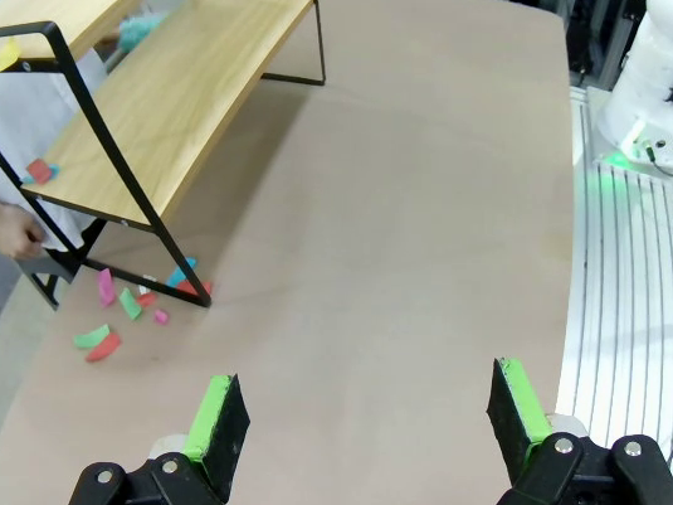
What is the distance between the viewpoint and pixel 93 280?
0.532 metres

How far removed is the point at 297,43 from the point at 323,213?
0.389 m

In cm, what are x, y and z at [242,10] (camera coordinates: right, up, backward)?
(-12.7, 32.4, -54.8)

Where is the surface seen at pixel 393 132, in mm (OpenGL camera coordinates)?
(80, 169, -630)

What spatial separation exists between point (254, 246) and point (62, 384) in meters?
0.293

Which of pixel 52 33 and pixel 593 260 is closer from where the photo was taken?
pixel 52 33

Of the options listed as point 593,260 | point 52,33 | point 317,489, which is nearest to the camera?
point 52,33

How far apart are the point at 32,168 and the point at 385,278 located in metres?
0.413

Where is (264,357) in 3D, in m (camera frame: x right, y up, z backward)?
(-0.076, -0.110, -0.471)

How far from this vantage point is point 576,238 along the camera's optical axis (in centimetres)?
69.1

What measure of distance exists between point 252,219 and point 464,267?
26.5 centimetres

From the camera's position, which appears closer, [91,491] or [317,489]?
[91,491]

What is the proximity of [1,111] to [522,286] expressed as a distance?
2.384 feet

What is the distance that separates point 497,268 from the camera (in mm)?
511

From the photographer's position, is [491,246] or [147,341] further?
[491,246]

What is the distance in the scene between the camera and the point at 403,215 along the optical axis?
1.820 feet

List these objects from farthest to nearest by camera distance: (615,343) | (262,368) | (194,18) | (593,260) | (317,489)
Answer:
1. (593,260)
2. (615,343)
3. (194,18)
4. (262,368)
5. (317,489)

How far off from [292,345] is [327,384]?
57mm

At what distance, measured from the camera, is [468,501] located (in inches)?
15.01

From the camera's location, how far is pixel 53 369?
18.46 inches

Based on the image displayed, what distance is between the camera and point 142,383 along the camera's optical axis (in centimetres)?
46.0

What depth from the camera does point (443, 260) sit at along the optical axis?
0.520 meters

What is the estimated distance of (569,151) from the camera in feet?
1.968
